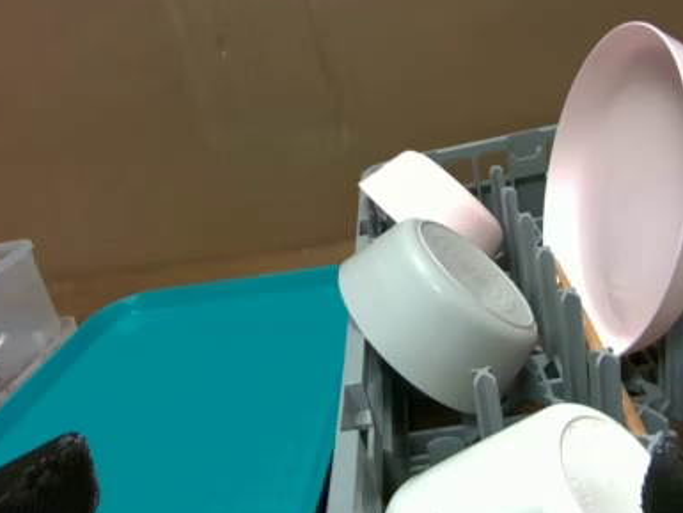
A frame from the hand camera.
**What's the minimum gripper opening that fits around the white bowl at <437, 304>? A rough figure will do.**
0.10 m

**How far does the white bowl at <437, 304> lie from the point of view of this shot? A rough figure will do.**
0.27 m

